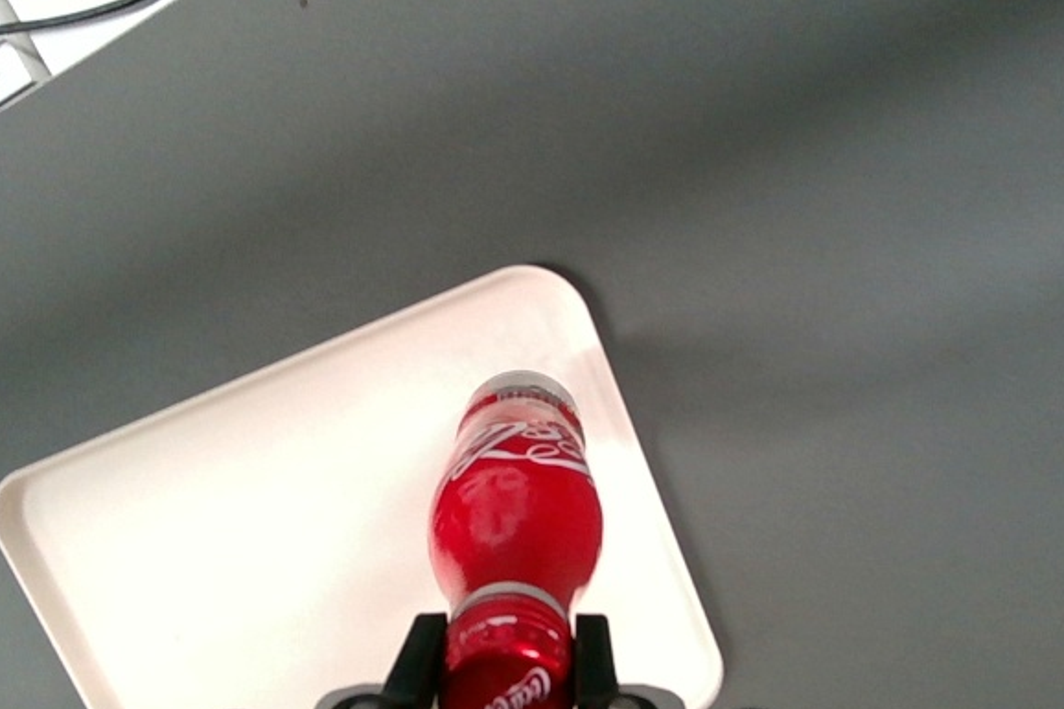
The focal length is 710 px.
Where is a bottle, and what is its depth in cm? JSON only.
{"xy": [514, 544], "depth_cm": 17.3}
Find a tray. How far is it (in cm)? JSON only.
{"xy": [219, 557], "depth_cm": 40.6}
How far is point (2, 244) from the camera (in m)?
0.383
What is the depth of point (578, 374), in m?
0.369
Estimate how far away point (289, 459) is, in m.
0.391
